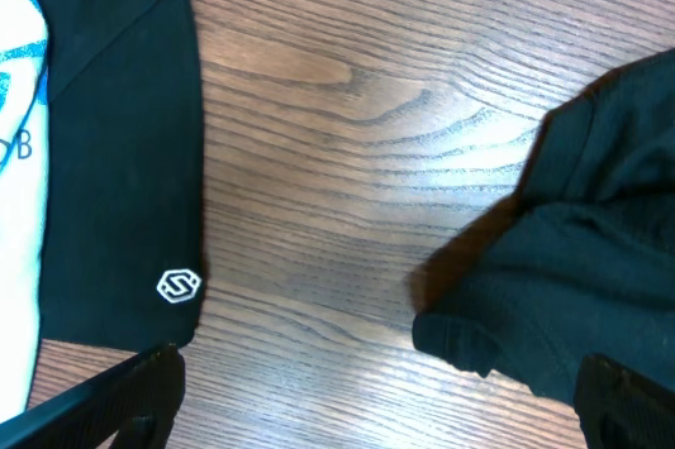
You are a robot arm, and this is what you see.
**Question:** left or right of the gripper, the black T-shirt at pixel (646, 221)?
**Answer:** right

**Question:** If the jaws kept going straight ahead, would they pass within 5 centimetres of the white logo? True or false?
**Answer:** false

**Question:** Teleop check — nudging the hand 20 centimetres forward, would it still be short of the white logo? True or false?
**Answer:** false

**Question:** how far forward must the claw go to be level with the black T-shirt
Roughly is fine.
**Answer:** around 10 centimetres

